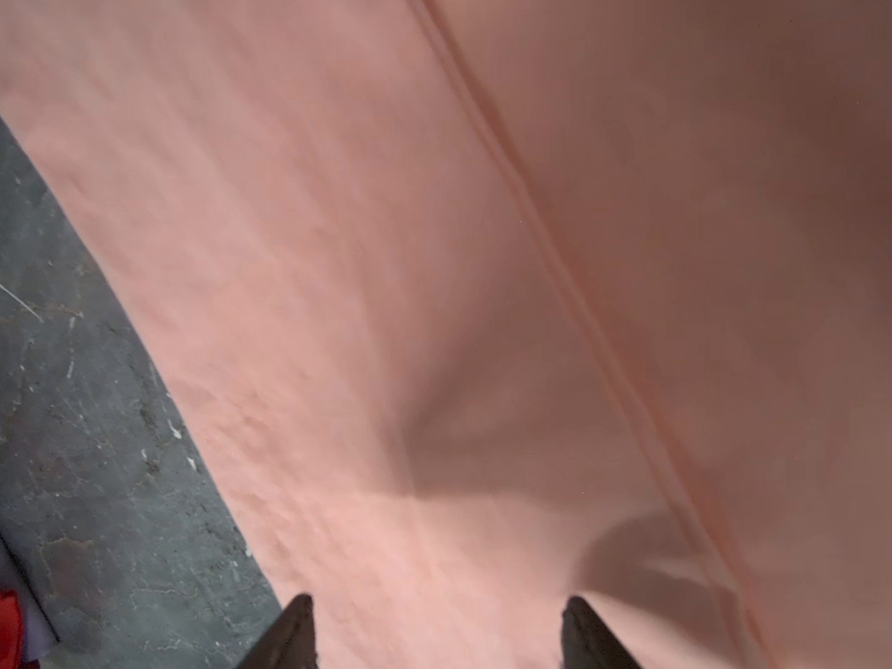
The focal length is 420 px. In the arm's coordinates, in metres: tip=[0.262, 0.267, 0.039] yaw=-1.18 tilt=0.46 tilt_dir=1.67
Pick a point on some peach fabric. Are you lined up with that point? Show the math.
Peach fabric: pixel (592, 297)
Going straight down, the gripper lands at: (475, 535)
Error right in the image ≈ 0.024 m
Error up in the image ≈ 0.065 m
Image right, in the arm's axes = (cos(yaw), sin(yaw)) = (cos(-1.18), sin(-1.18)) = (0.381, -0.925)
Image up, in the arm's axes = (-sin(yaw), cos(yaw)) = (0.925, 0.381)
Move = error right × image right + error up × image up = 0.024 × (0.381, -0.925) + 0.065 × (0.925, 0.381) = (0.069, 0.003) m
Goal = tip + move = (0.262, 0.267) + (0.069, 0.003) = (0.331, 0.270) m
Length of the move = √(0.069² + 0.003²) = 0.069 m
Lined up (within 0.02 m)? 0.069 ≥ 0.02, so no
